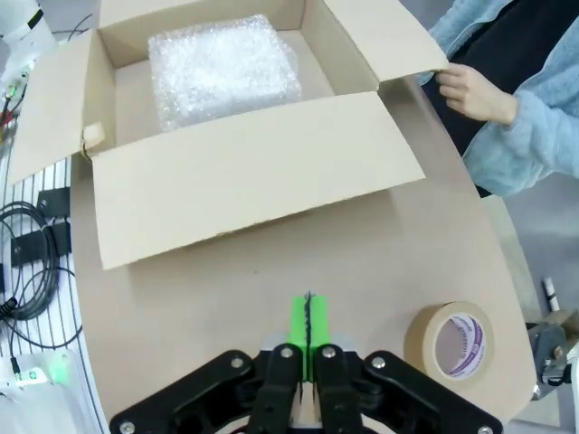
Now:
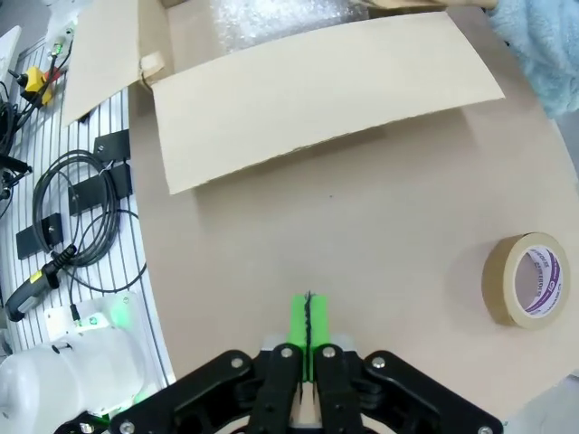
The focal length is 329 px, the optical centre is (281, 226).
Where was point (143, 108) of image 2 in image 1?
[84, 172]
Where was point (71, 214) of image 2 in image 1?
[13, 266]
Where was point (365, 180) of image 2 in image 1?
[289, 256]
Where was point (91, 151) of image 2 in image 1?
[35, 204]
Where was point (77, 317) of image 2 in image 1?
[17, 370]
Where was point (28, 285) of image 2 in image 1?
out of view
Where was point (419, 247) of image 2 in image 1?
[341, 319]
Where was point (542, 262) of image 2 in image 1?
[466, 327]
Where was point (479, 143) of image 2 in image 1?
[403, 218]
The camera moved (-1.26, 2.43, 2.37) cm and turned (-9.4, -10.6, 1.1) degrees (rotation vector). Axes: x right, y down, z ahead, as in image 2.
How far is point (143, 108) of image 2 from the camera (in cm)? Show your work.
In image 1: (84, 172)
Lens distortion: too large to triangulate
Depth by eye ≈ 41.3 cm
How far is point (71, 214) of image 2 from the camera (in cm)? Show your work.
In image 1: (13, 266)
Lens distortion: too large to triangulate
Depth by eye ≈ 55.0 cm
